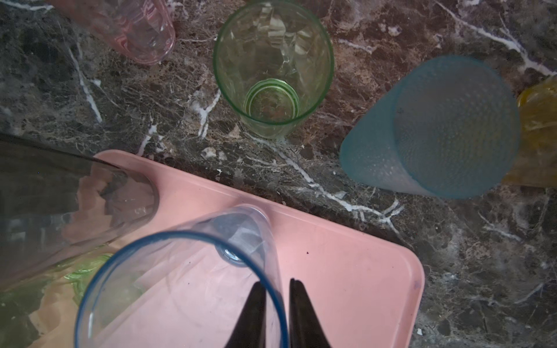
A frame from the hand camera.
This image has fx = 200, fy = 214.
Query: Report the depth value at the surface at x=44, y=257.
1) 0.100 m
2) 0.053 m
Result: 1)
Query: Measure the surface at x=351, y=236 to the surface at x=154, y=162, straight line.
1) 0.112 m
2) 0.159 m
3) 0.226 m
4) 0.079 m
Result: 3)
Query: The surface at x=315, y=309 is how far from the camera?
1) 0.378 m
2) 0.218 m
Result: 2)
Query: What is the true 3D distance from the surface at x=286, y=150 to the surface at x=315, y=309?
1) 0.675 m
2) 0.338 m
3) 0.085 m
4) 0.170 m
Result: 4)
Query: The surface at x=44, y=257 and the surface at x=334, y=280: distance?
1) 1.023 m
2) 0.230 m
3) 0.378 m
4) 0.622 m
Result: 2)
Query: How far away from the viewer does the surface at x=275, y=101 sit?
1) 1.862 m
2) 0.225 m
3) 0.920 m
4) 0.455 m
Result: 2)
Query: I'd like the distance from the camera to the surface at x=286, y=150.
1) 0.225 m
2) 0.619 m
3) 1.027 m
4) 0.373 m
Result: 1)
